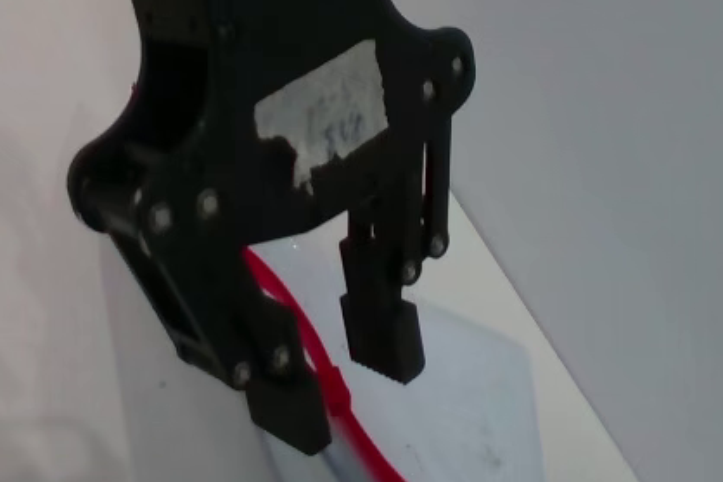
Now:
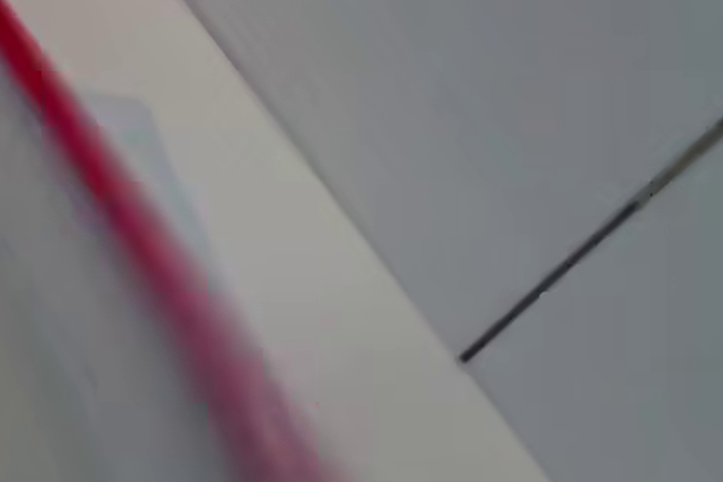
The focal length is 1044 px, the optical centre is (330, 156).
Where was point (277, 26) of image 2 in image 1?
[507, 167]
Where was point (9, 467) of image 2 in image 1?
out of view
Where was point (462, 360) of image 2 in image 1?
out of view
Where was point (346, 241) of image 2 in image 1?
[560, 390]
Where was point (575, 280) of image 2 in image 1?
out of view
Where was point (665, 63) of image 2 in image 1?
out of view
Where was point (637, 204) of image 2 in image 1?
out of view
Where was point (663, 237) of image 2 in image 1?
out of view
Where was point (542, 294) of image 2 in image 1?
out of view
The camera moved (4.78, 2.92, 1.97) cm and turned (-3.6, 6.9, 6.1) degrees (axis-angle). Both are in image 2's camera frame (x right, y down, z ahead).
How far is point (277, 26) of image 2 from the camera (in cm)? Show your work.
Match in image 1: (507, 167)
Lens distortion: small
Corrected for the turn = (507, 167) rotated by (3.6, -6.9, -6.1) degrees = (377, 90)
Parallax in x = 377 - 277 = 100 px
Pixels from centre = 377 - 330 = 47 px
Depth = (focal length * move right - pixels from centre * move ahead) / parallax = (1044 * 4.78 - 47 * 1.97) / 100 = (4990.32 - 92.59) / 100 = 4897.73 / 100 = 49.0 cm
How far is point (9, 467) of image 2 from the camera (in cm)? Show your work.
Match in image 1: out of view, so can't triangulate
Depth by eye: about 32.1 cm
